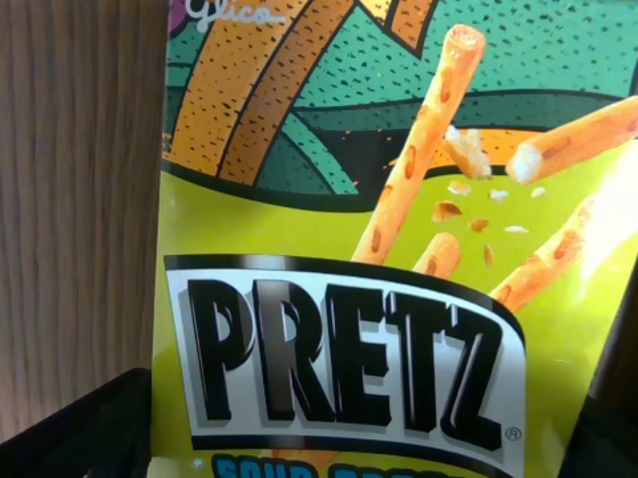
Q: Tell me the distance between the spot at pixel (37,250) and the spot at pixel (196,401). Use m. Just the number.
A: 0.072
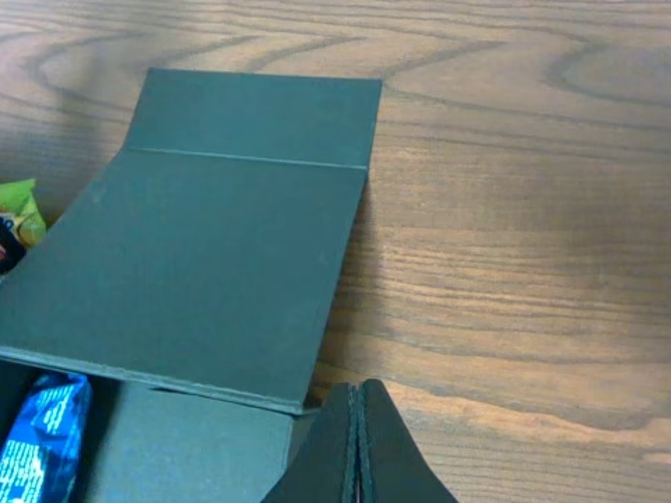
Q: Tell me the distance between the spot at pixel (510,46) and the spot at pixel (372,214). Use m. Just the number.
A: 0.172
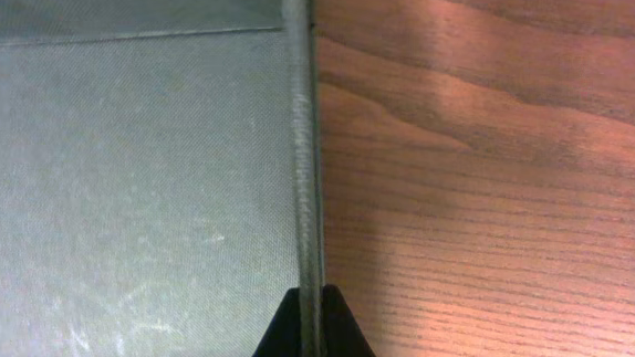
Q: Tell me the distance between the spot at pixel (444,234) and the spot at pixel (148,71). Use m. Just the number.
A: 0.122
